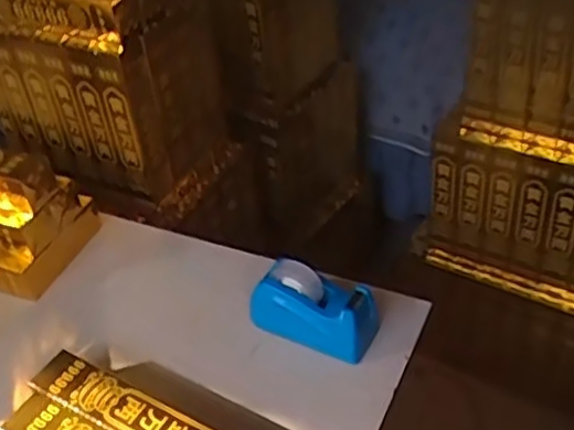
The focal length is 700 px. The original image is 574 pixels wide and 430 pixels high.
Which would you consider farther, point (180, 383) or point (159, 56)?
point (159, 56)

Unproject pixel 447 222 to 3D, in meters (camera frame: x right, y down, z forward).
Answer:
(0.250, 0.011, 1.101)

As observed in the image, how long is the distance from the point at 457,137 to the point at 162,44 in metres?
0.448

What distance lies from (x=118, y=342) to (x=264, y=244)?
0.467 meters

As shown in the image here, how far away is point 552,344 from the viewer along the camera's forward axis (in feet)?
3.594

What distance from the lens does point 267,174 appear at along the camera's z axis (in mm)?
1128

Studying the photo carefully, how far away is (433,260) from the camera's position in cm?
117.3

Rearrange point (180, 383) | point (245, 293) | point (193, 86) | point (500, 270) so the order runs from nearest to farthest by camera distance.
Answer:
point (180, 383)
point (245, 293)
point (193, 86)
point (500, 270)

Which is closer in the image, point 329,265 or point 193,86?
point 193,86

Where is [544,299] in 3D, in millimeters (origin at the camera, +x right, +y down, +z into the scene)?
(387, 127, 1067)

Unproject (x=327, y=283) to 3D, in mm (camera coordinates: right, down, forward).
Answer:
(37, 64, 651)

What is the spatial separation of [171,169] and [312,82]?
1.203 ft

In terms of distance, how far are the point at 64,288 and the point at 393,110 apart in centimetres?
73.9

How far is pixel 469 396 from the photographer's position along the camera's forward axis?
4.097 ft

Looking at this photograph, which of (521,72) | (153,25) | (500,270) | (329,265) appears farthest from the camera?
(329,265)

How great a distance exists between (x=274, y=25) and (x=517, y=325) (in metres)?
0.591

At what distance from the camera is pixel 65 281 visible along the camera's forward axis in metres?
0.798

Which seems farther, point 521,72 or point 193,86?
point 521,72

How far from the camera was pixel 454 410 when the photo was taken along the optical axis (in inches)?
49.26

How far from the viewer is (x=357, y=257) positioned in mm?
1270

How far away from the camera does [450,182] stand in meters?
1.056

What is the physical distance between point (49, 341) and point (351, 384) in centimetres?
29.7

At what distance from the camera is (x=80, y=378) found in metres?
0.589
